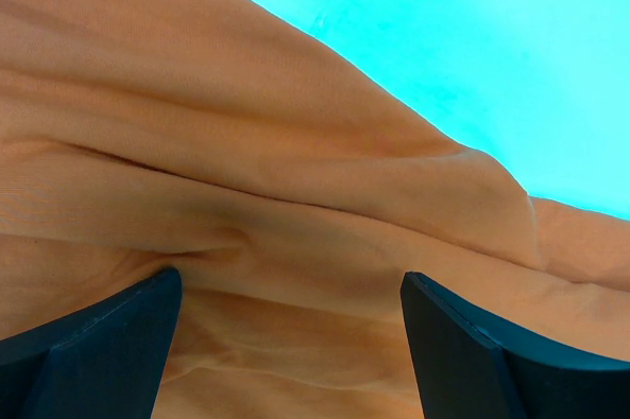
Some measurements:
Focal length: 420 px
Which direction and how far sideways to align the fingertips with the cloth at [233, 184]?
left by 1.9 cm
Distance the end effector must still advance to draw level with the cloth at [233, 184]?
2.0 cm
